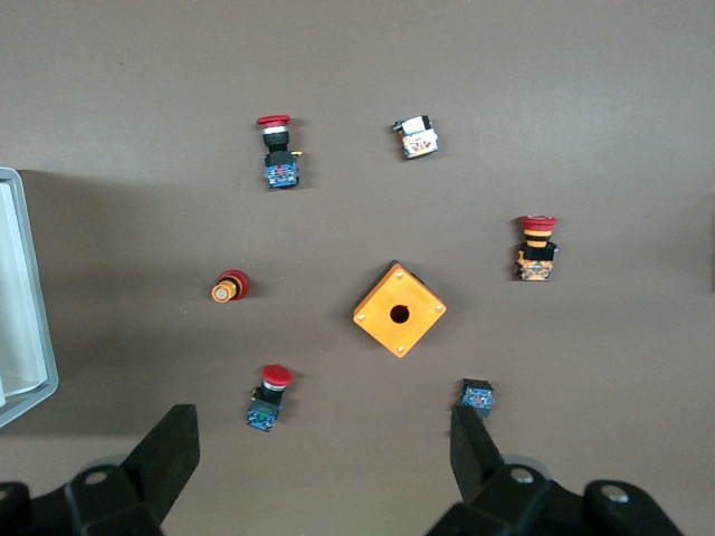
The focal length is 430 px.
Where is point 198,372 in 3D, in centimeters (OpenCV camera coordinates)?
(-21.2, 13.0, 56.4)

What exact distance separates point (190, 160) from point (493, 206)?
36.3 centimetres

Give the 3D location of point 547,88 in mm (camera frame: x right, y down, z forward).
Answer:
(213, -210, 489)

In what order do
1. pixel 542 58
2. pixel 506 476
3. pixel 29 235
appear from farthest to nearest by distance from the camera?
pixel 29 235 > pixel 542 58 > pixel 506 476

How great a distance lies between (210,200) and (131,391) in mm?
279

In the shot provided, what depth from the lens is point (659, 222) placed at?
0.52 meters

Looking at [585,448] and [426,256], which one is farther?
[585,448]

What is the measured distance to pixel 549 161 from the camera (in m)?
0.51

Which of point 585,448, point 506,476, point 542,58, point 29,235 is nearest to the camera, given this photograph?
point 506,476

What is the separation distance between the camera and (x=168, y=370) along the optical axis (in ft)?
1.85

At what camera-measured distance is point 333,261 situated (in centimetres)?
53.2

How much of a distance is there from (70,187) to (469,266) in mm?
493

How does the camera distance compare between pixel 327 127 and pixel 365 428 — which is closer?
pixel 327 127

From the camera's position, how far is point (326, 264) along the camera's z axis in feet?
1.75

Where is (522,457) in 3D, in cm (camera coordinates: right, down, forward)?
(21.9, 25.0, 58.3)

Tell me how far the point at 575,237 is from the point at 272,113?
1.281 feet

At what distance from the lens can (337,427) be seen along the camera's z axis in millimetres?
577

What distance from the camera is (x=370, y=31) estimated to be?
0.48 meters

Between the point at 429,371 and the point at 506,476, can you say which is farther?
the point at 429,371

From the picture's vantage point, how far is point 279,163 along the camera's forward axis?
481 millimetres

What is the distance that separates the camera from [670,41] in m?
0.48

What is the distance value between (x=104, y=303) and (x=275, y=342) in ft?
0.73

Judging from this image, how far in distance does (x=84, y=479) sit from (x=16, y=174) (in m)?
0.56
